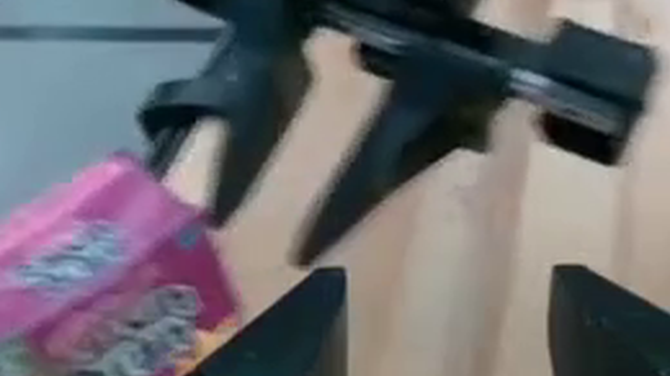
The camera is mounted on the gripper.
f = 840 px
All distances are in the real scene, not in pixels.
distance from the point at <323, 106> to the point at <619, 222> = 175 millimetres
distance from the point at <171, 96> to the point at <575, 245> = 247 millimetres
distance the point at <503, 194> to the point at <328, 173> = 88 millimetres
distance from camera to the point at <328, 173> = 417 millimetres
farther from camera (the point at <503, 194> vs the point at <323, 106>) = the point at <323, 106>
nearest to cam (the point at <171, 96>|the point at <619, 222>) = the point at <619, 222>
